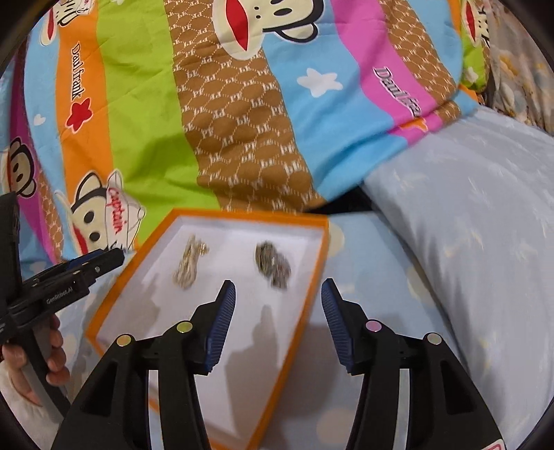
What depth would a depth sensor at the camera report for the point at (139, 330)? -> 6.7 inches
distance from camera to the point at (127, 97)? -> 9.4 inches
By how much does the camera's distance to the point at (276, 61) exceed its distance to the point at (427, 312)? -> 4.5 inches
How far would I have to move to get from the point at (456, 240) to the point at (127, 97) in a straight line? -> 18.8 inches
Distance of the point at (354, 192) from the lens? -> 10.0 inches
